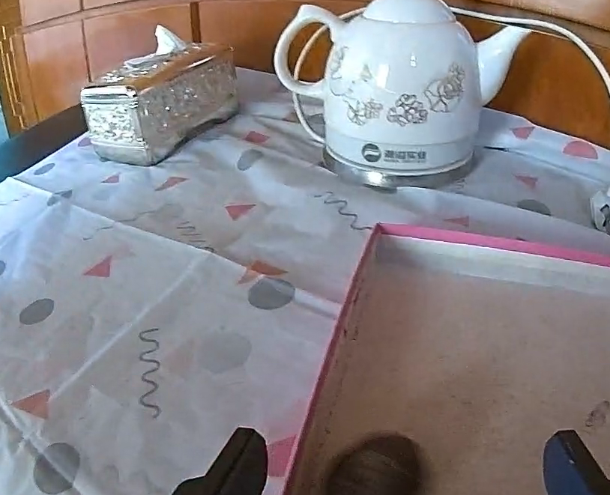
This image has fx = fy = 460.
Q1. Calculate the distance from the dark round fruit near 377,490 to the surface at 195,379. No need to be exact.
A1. About 0.13m

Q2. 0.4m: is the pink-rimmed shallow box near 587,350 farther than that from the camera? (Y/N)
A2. N

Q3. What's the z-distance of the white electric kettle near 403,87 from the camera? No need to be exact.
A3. About 0.36m

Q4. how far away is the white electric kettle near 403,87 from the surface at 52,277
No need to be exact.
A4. About 0.32m

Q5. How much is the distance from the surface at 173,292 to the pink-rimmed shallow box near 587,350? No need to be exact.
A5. About 0.27m

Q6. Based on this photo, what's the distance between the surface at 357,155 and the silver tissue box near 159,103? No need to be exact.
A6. About 0.23m

